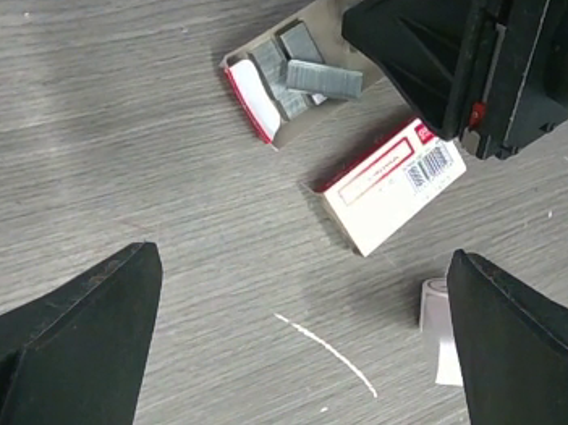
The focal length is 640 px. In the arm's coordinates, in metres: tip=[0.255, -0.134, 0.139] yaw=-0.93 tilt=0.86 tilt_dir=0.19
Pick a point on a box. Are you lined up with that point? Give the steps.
Box: pixel (381, 191)
Spot straight below the gripper: (165, 189)
Error right in the image ~ 0.095 m
Error up in the image ~ -0.003 m
Image right, in the arm's axes = (cos(yaw), sin(yaw)) = (cos(-0.93), sin(-0.93)) = (0.598, -0.802)
Image up, in the arm's axes = (-sin(yaw), cos(yaw)) = (0.802, 0.598)
Move = error right * image right + error up * image up = 0.095 * (0.598, -0.802) + (-0.003) * (0.802, 0.598) = (0.054, -0.078) m
New position = tip + move = (0.255, -0.134) + (0.054, -0.078) = (0.309, -0.212) m
Distance to move = sqrt(0.054**2 + (-0.078)**2) = 0.095 m
Lined up (within 0.02 m)? 0.095 >= 0.02, so no
